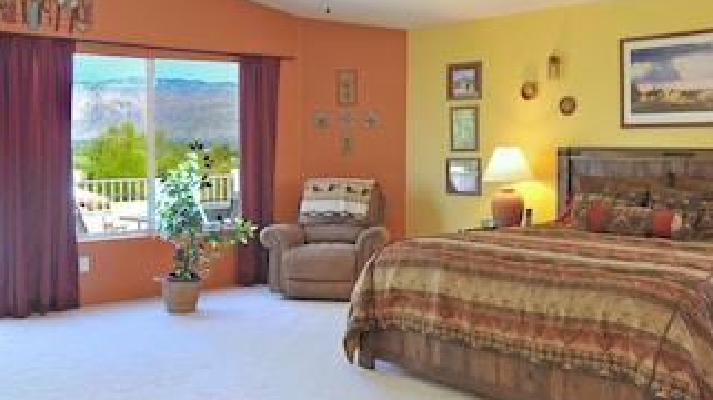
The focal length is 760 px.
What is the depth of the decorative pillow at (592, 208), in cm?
521.5
